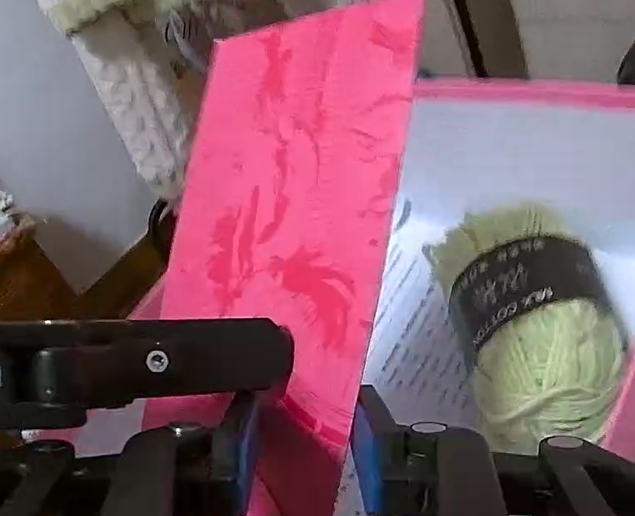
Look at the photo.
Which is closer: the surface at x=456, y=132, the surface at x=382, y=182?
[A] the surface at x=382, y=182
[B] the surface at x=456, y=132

[A]

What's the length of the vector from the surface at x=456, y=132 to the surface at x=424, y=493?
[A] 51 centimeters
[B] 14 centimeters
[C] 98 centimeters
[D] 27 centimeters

[D]

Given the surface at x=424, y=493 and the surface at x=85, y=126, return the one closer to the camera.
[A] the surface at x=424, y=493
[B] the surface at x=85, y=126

[A]

